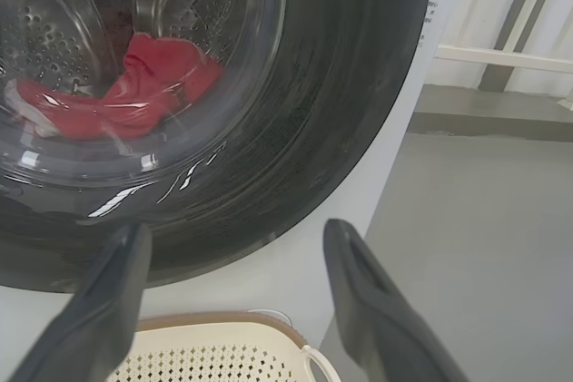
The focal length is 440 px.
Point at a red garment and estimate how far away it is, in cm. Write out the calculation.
Pixel: (168, 78)
Endpoints: (32, 126), (210, 58)
Span in the image = sqrt((210 - 32)**2 + (126 - 58)**2) = 191 px
Actual span ~ 17.8 cm
Distance from the camera = focal length * actual span / span in the image = 440 * 17.8 / 191 = 41.0 cm
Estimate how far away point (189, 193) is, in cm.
37.3
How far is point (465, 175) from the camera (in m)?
1.09
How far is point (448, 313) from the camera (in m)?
0.71
